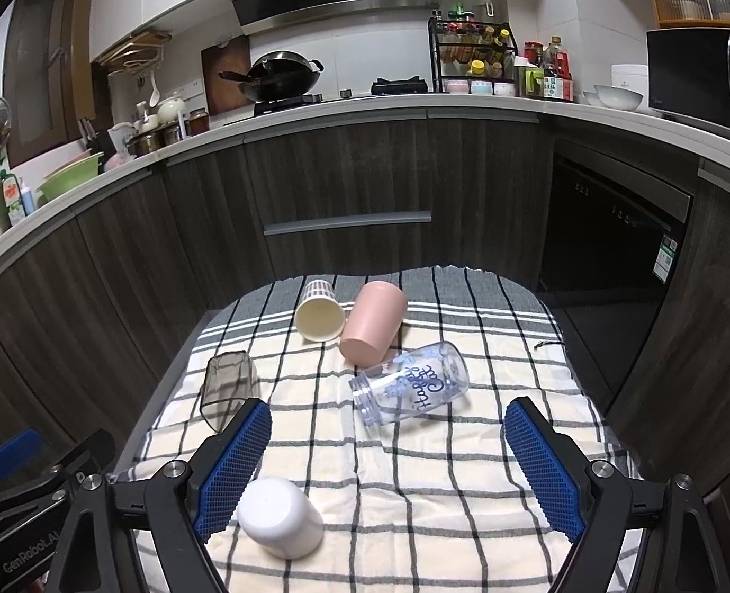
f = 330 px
the depth at pixel <586, 314>? Answer in metres. 0.746 m
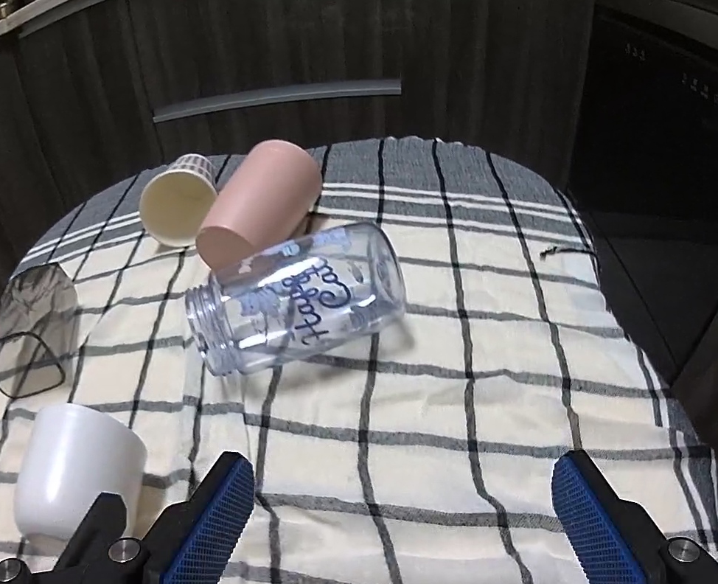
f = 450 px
the depth at pixel <271, 197>? Answer in metres. 0.335 m
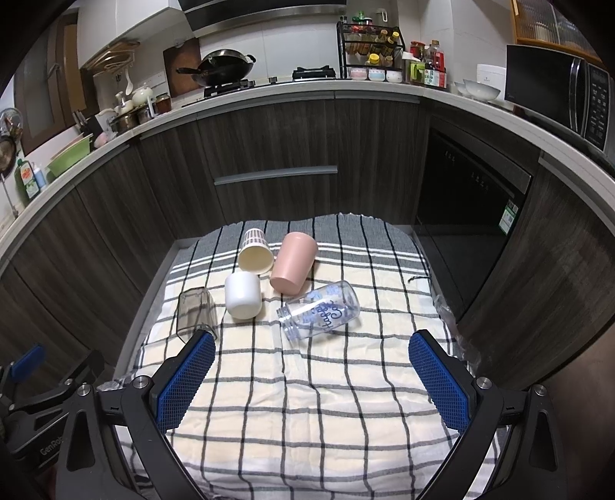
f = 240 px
the depth at pixel <292, 370>? Answer in metres. 0.339 m
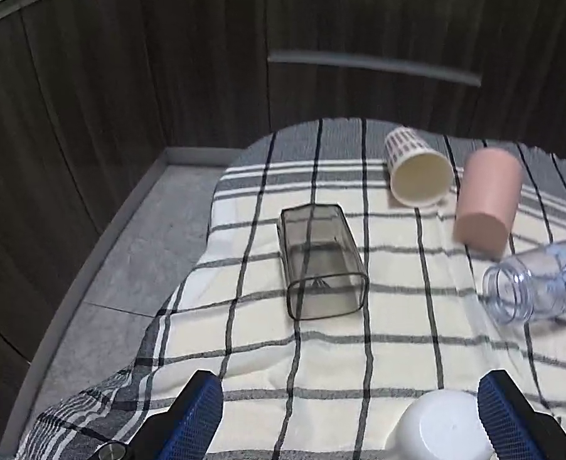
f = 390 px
the depth at pixel <561, 105>? Answer in metres. 0.845 m
